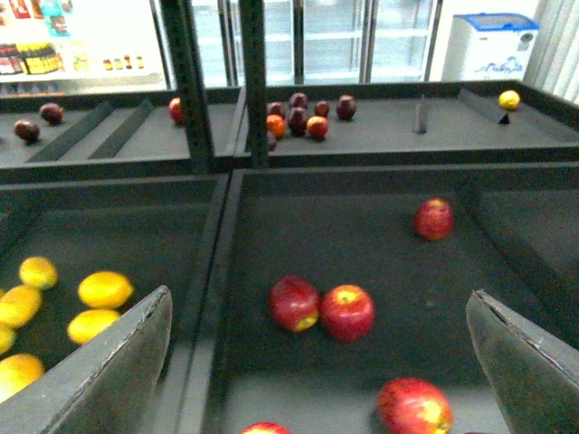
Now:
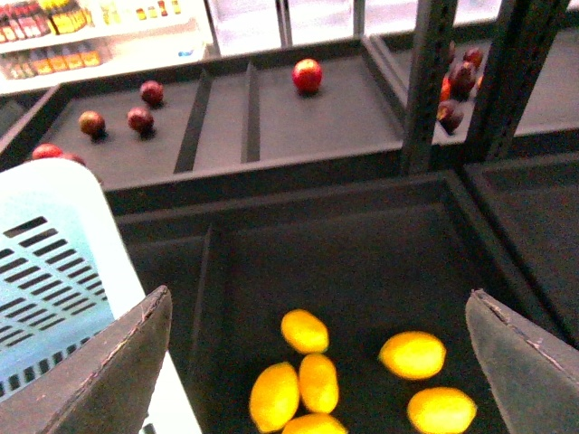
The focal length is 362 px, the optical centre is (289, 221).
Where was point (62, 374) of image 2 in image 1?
on the gripper
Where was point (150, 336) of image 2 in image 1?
on the gripper
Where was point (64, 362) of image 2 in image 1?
on the gripper
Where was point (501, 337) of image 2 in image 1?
on the gripper
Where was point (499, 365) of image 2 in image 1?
on the gripper
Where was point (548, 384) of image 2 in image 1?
on the gripper
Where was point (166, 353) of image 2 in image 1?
on the gripper
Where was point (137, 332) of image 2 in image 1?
on the gripper
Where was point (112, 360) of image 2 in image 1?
on the gripper
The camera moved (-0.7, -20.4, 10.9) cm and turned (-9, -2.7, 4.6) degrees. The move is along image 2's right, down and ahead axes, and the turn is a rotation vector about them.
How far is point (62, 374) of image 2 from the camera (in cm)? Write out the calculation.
In image 1: it moves with the camera, so can't triangulate
Estimated depth ≈ 6.6 cm
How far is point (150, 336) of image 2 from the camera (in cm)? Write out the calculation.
In image 1: it moves with the camera, so can't triangulate
Estimated depth ≈ 8.2 cm
